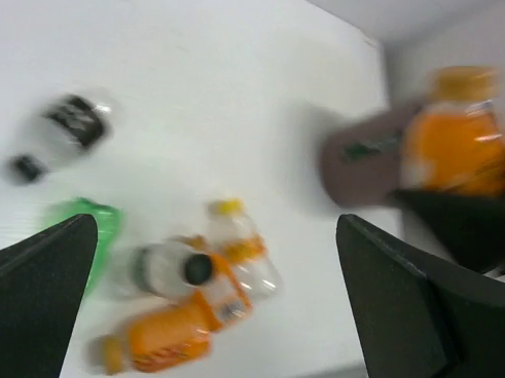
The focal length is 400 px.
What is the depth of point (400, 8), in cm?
83.4
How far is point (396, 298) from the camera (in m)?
0.096
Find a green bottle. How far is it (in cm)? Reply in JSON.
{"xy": [108, 216], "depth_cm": 42.2}
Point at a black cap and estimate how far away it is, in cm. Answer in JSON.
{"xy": [197, 267], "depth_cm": 37.0}
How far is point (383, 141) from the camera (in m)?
0.618
